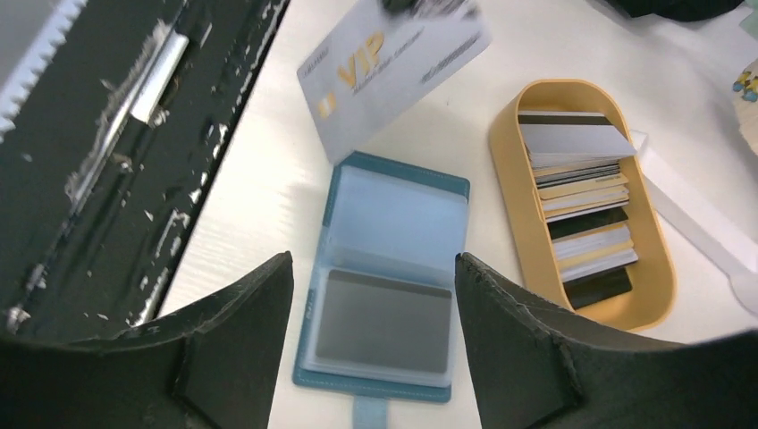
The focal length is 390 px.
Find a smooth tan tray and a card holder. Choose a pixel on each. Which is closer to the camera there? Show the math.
Smooth tan tray: pixel (635, 310), depth ≈ 28.6 cm
Card holder: pixel (377, 344), depth ≈ 24.2 cm
Depths: 24.2 < 28.6
Closer: card holder
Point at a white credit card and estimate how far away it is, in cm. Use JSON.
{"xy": [388, 55], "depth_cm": 14.9}
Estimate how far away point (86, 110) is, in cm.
24.0
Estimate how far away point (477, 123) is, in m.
0.32
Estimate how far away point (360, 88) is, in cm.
15.8
